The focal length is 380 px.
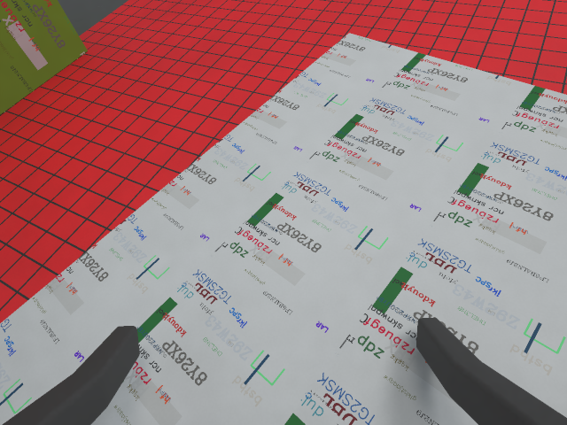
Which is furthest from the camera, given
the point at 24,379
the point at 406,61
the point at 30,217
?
the point at 406,61

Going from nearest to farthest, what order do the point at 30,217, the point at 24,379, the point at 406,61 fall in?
1. the point at 24,379
2. the point at 30,217
3. the point at 406,61

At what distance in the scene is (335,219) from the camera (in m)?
0.172

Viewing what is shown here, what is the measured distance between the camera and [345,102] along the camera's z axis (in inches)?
8.65

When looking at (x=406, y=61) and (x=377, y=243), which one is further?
(x=406, y=61)

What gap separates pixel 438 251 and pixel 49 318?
169 mm

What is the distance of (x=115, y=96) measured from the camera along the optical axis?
25.9cm

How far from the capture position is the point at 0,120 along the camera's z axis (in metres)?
0.261

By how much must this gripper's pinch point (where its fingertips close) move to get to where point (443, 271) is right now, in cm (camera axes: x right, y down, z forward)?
(6.6, -2.0, 2.0)

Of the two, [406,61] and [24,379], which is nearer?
[24,379]

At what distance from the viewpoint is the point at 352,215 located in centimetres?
17.2

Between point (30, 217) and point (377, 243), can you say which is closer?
point (377, 243)

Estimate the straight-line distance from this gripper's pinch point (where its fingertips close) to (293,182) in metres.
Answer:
0.083

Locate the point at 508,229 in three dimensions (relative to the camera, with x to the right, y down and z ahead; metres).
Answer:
(0.094, 0.007, 0.157)

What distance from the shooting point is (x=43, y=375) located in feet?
0.485

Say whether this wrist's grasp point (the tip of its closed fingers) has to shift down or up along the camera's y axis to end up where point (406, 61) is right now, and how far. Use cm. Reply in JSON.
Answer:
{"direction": "up", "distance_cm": 13.8}

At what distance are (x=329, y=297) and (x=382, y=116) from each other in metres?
0.111

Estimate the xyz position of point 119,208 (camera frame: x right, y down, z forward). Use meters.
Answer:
(-0.086, -0.002, 0.196)

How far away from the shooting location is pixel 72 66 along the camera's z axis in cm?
29.1

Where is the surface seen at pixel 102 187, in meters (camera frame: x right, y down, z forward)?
(-0.100, -0.014, 0.207)

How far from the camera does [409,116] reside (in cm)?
20.5

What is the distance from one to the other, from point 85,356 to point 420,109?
20.1 centimetres

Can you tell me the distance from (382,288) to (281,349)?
4.6 cm

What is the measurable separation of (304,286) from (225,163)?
0.280 feet

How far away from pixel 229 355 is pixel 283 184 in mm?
85

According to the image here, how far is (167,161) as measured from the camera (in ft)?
0.695

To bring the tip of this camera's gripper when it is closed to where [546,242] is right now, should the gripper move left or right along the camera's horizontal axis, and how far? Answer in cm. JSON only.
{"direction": "right", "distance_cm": 10.7}
